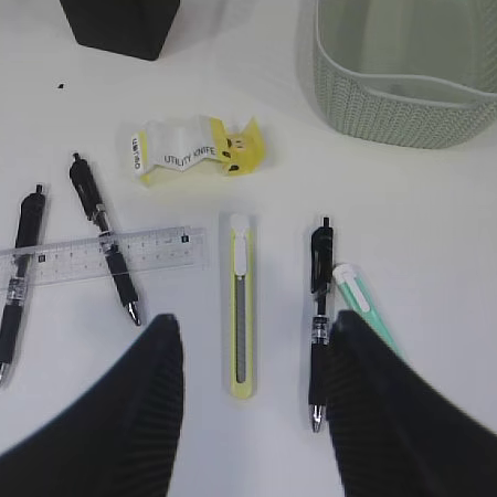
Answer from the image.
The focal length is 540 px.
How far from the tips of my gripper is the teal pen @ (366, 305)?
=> Around 26 centimetres.
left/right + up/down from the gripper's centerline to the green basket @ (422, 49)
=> 16 centimetres to the right, then 1 centimetre up.
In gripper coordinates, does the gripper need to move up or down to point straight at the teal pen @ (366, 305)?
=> Move down.
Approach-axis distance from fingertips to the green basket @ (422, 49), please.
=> Around 38 centimetres.
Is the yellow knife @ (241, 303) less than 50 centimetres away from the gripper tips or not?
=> Yes.
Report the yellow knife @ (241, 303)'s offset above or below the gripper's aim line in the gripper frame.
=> You'd move 14 centimetres down.
